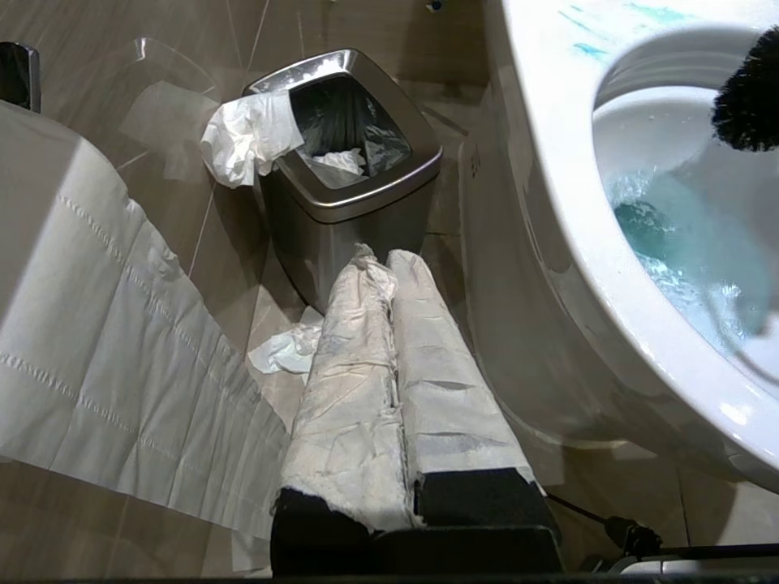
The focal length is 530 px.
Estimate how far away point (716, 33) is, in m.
0.474
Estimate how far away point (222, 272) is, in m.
0.654
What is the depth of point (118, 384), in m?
0.207
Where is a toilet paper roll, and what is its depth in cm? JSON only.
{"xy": [19, 341], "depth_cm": 15.3}
